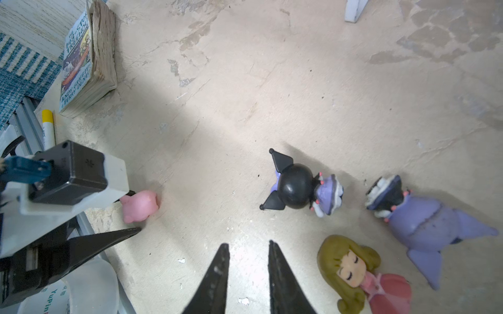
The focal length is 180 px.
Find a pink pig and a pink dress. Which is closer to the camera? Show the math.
Pink pig: pixel (140, 205), depth ≈ 21.4 cm
Pink dress: pixel (388, 291), depth ≈ 11.3 cm
Depths: 11.3 < 21.4
Closer: pink dress
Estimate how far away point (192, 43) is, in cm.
27.8
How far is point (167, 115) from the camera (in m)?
0.261
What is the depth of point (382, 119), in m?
0.165
